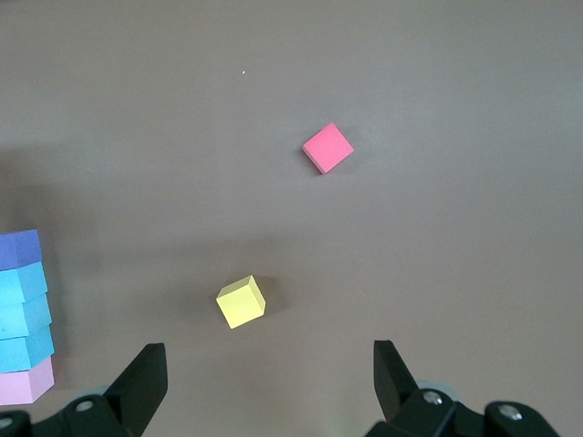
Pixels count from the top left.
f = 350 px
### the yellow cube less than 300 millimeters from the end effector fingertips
No

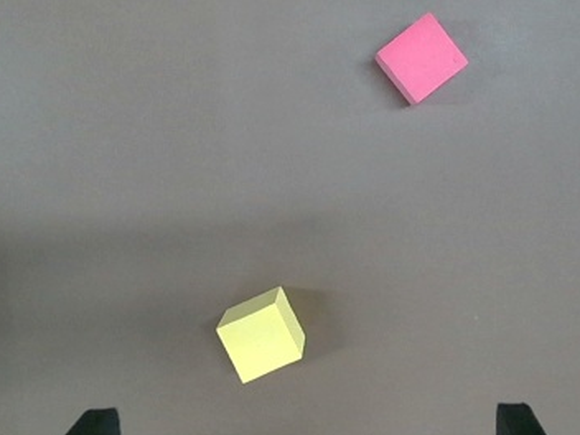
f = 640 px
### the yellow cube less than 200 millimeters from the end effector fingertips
No

